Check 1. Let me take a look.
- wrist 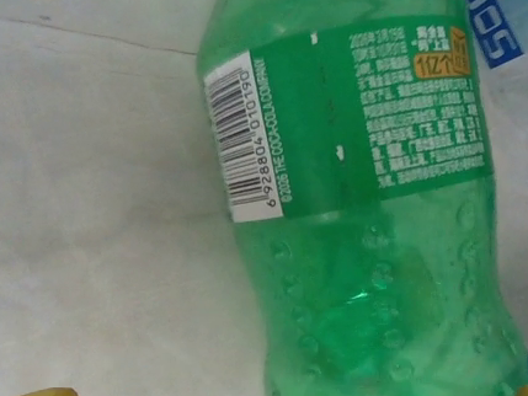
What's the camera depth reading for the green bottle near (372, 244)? 8.9 centimetres
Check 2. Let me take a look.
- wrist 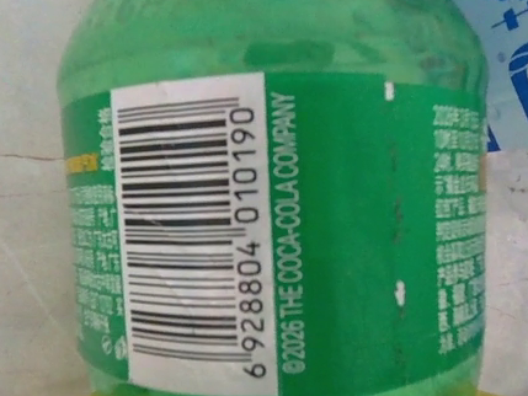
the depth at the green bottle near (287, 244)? 5.4 centimetres
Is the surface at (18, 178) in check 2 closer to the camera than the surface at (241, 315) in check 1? yes
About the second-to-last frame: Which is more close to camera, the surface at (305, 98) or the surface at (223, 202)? the surface at (305, 98)
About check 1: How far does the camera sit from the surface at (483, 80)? 15.1 centimetres
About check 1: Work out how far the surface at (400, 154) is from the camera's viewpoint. 8.5 centimetres
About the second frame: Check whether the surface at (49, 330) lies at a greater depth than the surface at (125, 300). yes
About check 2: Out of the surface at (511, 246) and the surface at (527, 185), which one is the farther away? the surface at (511, 246)
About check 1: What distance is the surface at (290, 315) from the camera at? 9.8 centimetres
